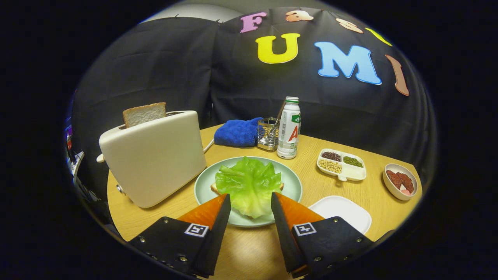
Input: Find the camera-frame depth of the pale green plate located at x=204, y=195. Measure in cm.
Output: The depth is 21.1 cm.
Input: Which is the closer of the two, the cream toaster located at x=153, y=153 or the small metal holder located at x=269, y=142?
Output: I'd say the cream toaster.
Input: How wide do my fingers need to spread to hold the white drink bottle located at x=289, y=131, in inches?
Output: About 2.4 in, judging by the image.
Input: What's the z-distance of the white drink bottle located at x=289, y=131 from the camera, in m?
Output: Maybe 0.345 m.
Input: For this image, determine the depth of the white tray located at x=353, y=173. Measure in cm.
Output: The depth is 25.7 cm.
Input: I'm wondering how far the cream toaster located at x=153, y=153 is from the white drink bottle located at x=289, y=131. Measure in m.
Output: Estimated: 0.329 m.
